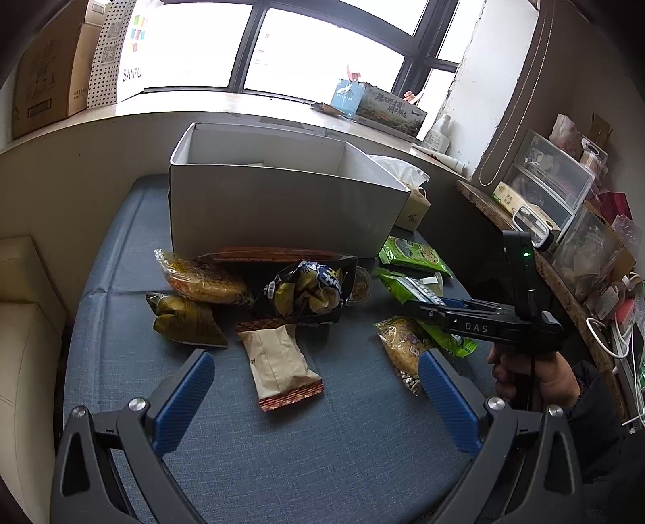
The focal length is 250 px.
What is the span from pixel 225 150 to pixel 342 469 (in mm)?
453

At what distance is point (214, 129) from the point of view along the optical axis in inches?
12.61

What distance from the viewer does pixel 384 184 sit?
1.130 feet

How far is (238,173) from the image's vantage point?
8.24 inches

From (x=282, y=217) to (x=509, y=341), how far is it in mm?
258

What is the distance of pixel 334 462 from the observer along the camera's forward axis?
0.161 metres

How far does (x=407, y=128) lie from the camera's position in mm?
793

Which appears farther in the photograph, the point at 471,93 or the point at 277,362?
the point at 471,93

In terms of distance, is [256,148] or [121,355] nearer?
[121,355]

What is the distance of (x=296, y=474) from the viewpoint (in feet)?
0.479

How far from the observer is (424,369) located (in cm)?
10.2

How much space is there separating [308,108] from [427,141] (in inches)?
17.72

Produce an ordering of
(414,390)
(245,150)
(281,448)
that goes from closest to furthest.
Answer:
(281,448) < (414,390) < (245,150)

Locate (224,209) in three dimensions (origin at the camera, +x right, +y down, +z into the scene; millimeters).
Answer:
(-95, -70, 231)

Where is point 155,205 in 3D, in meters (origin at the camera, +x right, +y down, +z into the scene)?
(-0.257, -0.117, 0.317)

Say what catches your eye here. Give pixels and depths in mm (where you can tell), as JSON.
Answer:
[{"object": "yellow pack", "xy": [403, 351], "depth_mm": 238}, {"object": "windowsill", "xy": [101, 112]}, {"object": "dark green pack", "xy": [186, 319], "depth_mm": 181}, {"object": "shelf", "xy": [564, 225]}, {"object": "open white box", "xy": [278, 197], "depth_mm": 244}, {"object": "orange pack", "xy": [202, 277], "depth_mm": 201}]

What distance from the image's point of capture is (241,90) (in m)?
0.712

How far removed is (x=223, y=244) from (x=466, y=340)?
0.955ft
